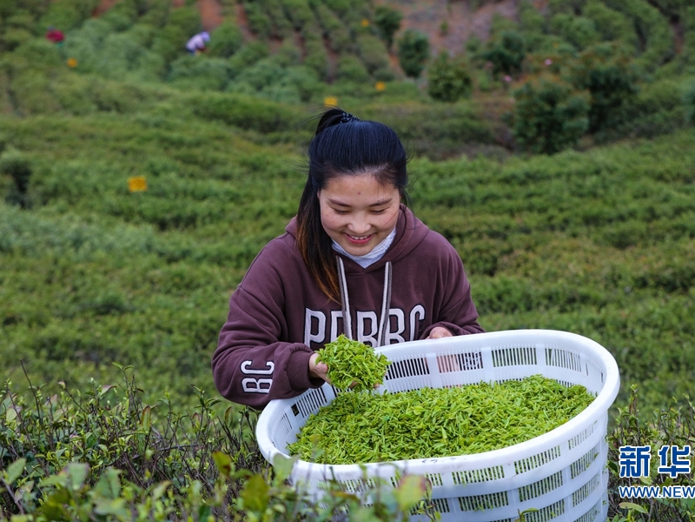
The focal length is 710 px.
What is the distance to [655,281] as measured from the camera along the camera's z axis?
14.8ft

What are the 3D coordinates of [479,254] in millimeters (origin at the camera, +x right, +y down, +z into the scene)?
(968, -48, 5225)

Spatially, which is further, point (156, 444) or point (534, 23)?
point (534, 23)

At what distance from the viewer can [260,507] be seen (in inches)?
40.2

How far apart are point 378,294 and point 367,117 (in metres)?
6.24

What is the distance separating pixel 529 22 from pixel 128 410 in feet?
32.6

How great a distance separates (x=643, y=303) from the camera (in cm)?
423

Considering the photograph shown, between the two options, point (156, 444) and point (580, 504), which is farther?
point (156, 444)

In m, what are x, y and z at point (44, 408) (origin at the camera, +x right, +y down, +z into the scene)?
(-0.85, 0.41, 2.01)

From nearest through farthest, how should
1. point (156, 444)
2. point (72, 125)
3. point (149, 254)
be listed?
point (156, 444)
point (149, 254)
point (72, 125)

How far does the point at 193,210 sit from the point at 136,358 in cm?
243

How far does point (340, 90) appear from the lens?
989 centimetres

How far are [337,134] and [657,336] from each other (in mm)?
2713

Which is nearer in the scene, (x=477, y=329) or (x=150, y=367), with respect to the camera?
(x=477, y=329)

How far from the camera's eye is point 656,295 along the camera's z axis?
440 cm

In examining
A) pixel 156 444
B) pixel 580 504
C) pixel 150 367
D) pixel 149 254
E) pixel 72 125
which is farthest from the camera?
pixel 72 125

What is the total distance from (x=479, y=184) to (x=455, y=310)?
4524 millimetres

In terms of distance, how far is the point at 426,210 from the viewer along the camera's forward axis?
6.07 meters

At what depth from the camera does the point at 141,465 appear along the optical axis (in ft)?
5.77

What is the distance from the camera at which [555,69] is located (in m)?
7.70

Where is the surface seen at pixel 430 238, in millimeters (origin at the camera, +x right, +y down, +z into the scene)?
(247, -66, 2117)

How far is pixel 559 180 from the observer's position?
20.8 feet

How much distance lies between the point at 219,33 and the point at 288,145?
142 inches
